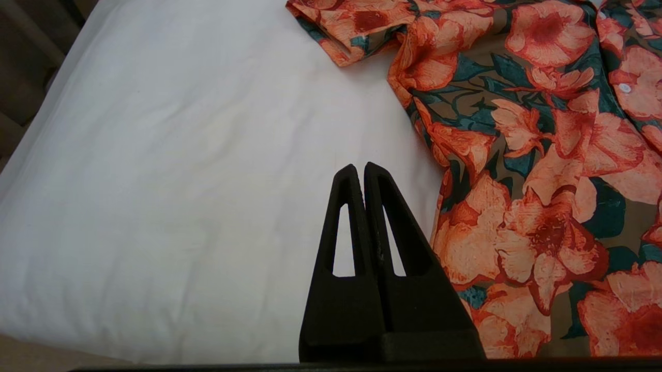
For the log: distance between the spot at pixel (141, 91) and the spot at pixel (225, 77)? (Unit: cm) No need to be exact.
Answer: 10 cm
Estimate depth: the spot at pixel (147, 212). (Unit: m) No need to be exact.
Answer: 0.32 m
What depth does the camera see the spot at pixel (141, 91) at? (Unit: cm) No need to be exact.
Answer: 38 cm
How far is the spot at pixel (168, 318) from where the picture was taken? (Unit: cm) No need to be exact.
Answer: 29 cm
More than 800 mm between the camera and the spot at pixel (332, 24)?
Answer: nope
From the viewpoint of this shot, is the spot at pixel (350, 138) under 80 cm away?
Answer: yep
